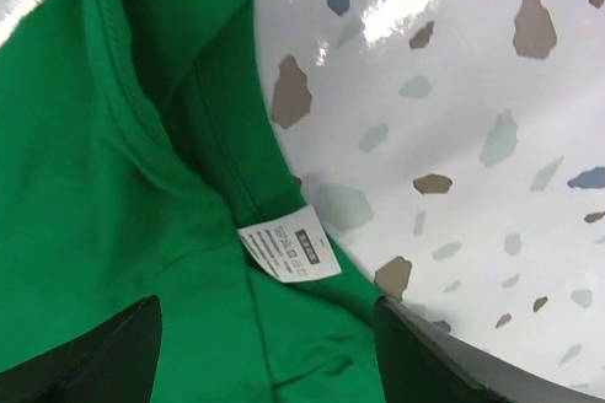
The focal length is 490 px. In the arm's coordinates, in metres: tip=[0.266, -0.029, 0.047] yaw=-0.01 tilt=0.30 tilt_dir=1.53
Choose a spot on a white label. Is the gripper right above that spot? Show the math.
White label: pixel (289, 243)
Going straight down, the gripper lands at: (265, 242)
Offset right in the picture ≈ 0.009 m
Offset up in the picture ≈ -0.001 m
Picture right, in the arm's axes = (cos(yaw), sin(yaw)) = (cos(-0.01), sin(-0.01)) = (1.000, -0.010)
Picture up, in the arm's axes = (-sin(yaw), cos(yaw)) = (0.010, 1.000)
Move = offset right × picture right + offset up × picture up = 0.009 × (1.000, -0.010) + (-0.001) × (0.010, 1.000) = (0.009, -0.001) m
Goal = tip + move = (0.266, -0.029) + (0.009, -0.001) = (0.275, -0.030) m
Distance to move = √(0.009² + (-0.001)²) = 0.009 m
Lined up (within 0.02 m)? 0.009 < 0.02, so yes
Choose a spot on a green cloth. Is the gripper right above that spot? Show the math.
Green cloth: pixel (15, 243)
Going straight down, the gripper lands at: (265, 242)
Offset right in the picture ≈ -0.089 m
Offset up in the picture ≈ 0.005 m
Picture right, in the arm's axes = (cos(yaw), sin(yaw)) = (cos(-0.01), sin(-0.01)) = (1.000, -0.010)
Picture up, in the arm's axes = (-sin(yaw), cos(yaw)) = (0.010, 1.000)
Move = offset right × picture right + offset up × picture up = -0.089 × (1.000, -0.010) + 0.005 × (0.010, 1.000) = (-0.089, 0.006) m
Goal = tip + move = (0.266, -0.029) + (-0.089, 0.006) = (0.177, -0.023) m
Distance to move = √((-0.089)² + 0.006²) = 0.089 m
Lined up (within 0.02 m)? 0.089 ≥ 0.02, so no
